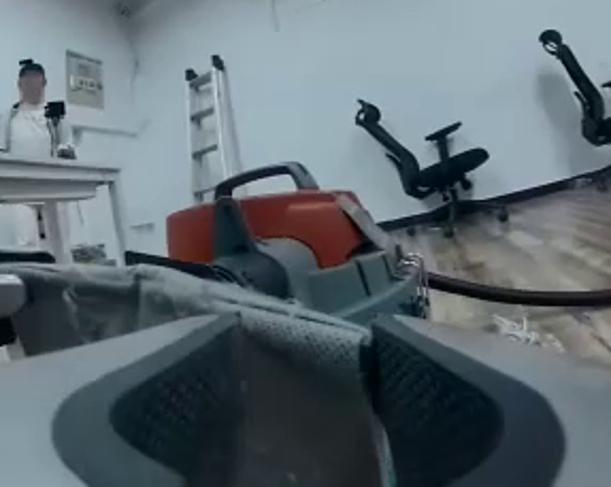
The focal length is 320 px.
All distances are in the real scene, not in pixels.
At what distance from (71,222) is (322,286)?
10.228 feet

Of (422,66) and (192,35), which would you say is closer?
(422,66)

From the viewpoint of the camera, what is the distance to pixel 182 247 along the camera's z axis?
363 mm

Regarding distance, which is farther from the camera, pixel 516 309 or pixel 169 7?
pixel 169 7

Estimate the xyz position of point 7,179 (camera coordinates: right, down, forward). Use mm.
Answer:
(-1100, -177, 920)

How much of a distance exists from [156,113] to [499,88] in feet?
11.440

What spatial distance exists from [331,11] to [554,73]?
208.1 centimetres

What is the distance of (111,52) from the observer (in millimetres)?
2893

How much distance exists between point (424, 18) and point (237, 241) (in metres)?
2.970

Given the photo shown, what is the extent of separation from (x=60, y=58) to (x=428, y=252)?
11.782 feet

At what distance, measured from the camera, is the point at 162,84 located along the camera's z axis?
10.255ft

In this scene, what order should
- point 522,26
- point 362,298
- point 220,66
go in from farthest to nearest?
point 220,66 > point 522,26 > point 362,298

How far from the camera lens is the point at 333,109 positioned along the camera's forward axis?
2.660 meters

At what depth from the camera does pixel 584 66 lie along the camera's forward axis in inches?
76.05

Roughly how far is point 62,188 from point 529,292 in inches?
68.91

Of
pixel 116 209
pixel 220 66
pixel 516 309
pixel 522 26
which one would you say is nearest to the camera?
pixel 516 309

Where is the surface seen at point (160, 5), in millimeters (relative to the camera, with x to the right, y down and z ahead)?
(-1770, -2762, 2949)

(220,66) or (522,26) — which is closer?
(522,26)

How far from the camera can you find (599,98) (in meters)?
1.584

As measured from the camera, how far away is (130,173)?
3.250 meters

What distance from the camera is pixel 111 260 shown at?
2.938 m

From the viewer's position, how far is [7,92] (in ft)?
6.157

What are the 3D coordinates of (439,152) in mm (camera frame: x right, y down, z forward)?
(1058, -686, 2333)
